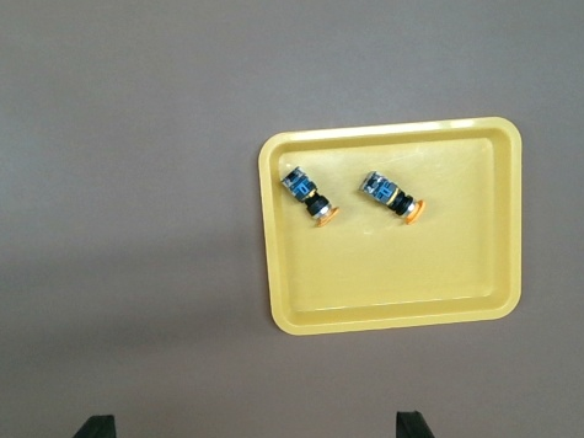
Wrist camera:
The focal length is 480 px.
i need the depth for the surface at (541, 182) 640mm
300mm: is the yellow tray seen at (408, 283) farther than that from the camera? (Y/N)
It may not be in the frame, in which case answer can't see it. Y
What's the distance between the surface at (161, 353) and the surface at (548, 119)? 609mm
